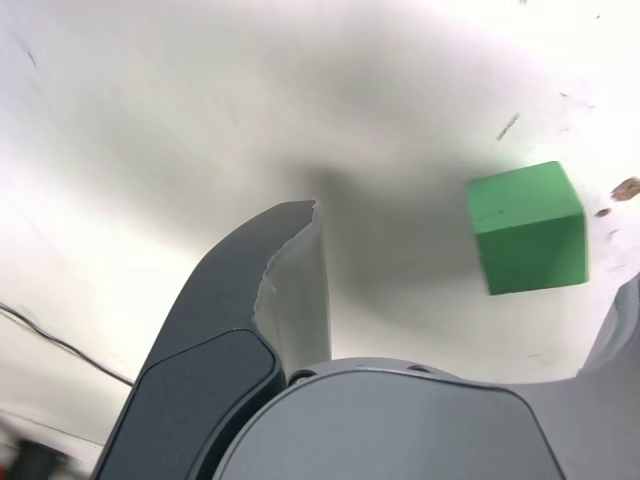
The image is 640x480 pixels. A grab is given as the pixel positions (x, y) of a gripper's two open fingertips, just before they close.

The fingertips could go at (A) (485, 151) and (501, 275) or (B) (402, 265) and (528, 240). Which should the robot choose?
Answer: A

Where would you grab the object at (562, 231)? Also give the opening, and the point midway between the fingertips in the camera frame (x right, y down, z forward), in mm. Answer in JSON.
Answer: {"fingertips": [[449, 230], [597, 198]], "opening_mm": 61, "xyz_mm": [91, -11, 174]}

